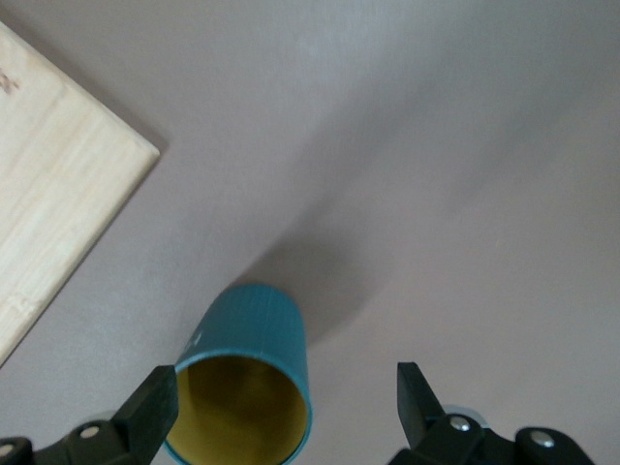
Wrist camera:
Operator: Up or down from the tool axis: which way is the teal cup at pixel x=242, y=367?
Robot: Down
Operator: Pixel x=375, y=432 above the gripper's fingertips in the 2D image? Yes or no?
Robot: No
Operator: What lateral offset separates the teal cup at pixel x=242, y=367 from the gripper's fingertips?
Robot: 4.1 centimetres left
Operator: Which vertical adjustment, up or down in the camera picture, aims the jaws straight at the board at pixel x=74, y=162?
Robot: Up
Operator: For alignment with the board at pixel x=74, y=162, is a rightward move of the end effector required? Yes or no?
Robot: No
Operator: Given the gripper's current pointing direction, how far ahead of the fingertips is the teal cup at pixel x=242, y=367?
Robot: 11.6 centimetres
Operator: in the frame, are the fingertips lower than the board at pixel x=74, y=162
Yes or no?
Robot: Yes
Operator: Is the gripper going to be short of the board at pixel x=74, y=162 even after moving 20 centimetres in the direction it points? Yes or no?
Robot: No
